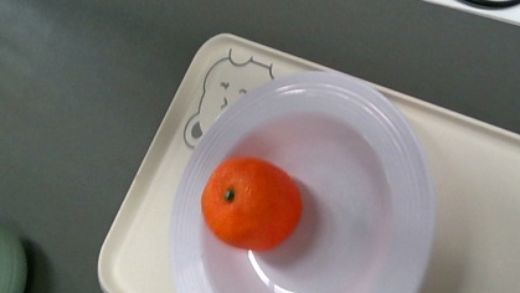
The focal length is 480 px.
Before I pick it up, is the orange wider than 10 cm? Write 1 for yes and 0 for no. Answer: 0
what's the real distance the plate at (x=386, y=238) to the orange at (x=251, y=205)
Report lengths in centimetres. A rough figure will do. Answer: About 10 cm
